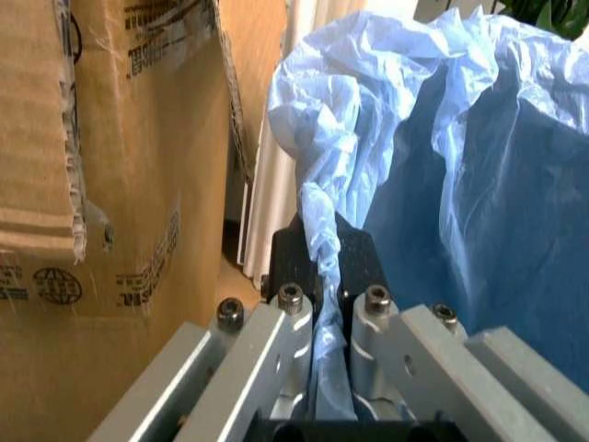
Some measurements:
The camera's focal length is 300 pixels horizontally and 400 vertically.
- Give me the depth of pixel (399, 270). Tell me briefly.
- 21 cm.
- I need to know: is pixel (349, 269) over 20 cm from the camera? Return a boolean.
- False
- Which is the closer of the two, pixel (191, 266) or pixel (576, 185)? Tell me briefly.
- Pixel (576, 185) is closer to the camera.
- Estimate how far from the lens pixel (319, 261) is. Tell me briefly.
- It's 10 cm away.
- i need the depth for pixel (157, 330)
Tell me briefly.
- Somewhere near 24 cm.
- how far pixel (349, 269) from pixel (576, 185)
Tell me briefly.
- They're about 15 cm apart.
